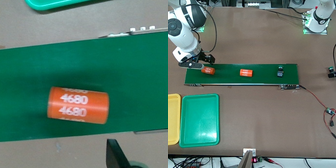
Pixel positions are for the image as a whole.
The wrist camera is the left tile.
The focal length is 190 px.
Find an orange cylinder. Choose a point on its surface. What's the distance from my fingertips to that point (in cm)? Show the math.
Where the fingertips would meet: pixel (52, 144), depth ≈ 16.4 cm
Orange cylinder: pixel (78, 105), depth ≈ 24.8 cm
Forward = object depth - fingertip depth = 24.8 - 16.4 = 8.4 cm
Right of the fingertips ≈ 2.9 cm
Down from the fingertips ≈ -2.0 cm
Straight-line distance = √(forward² + right² + down²) = √(8.4² + 2.9² + (-2.0)²) = 9.1 cm
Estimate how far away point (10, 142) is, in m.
0.387
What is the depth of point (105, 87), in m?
0.286
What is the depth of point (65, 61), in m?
0.280
